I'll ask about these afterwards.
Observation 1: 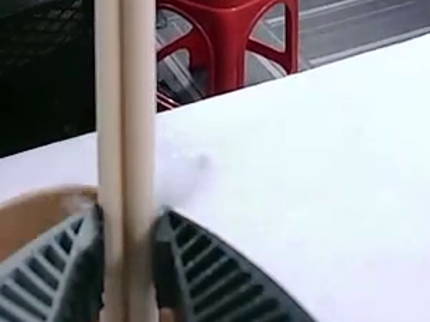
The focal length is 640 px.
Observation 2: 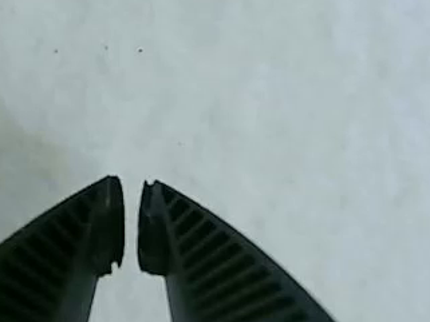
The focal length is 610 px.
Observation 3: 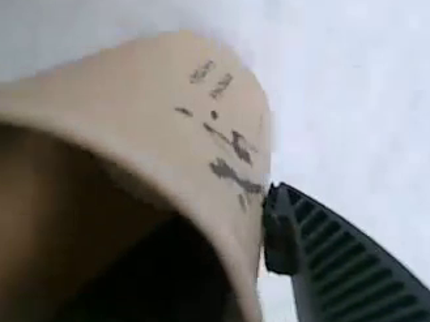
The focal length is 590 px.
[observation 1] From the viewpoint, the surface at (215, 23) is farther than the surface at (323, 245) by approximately 84.5cm.
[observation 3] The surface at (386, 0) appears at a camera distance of 15.9cm.
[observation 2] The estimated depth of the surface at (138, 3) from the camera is 17.9cm.
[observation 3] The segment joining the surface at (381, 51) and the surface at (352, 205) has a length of 4.8cm.
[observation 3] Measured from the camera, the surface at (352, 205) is 18.0cm away.
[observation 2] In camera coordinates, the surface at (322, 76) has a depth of 19.3cm.
